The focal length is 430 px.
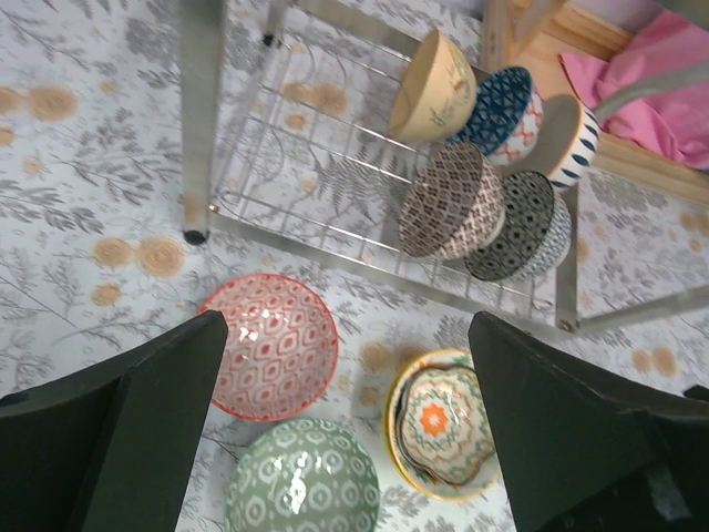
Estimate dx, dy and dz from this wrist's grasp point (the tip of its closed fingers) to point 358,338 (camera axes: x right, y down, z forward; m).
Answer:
(0.005, 0.047, 0.277)

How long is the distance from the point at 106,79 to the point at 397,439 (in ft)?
1.440

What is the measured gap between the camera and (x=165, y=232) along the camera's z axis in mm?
398

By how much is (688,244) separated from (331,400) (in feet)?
1.932

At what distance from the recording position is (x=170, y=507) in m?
0.108

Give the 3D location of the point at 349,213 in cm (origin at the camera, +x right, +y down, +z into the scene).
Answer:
(-0.8, -6.4, 46.7)

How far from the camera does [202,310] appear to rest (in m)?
0.333

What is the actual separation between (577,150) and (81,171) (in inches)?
18.48

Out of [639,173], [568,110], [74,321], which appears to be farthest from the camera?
[639,173]

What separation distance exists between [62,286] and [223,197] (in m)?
0.159

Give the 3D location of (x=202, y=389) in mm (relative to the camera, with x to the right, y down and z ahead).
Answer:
(-47, 35, 130)

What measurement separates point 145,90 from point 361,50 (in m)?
0.263

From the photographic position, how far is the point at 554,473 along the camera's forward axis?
9.1 cm

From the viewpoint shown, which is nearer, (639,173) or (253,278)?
(253,278)

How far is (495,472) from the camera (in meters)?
0.362

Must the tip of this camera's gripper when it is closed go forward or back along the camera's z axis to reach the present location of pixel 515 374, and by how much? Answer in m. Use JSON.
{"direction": "back", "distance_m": 0.037}

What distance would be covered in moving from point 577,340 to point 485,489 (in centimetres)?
24.6

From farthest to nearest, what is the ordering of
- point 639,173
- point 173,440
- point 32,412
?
point 639,173, point 173,440, point 32,412

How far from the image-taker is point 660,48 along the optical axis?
575 millimetres

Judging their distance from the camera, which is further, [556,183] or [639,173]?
[639,173]

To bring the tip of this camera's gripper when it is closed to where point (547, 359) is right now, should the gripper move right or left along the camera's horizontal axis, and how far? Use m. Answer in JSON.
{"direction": "right", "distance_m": 0.050}

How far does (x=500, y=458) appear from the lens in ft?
0.406

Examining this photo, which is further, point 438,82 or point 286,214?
point 286,214

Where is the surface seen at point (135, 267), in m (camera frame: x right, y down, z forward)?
(-0.197, -0.004, 0.381)

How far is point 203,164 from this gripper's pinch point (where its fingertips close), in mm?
188

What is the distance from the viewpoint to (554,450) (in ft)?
0.299

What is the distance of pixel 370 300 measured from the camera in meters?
0.443
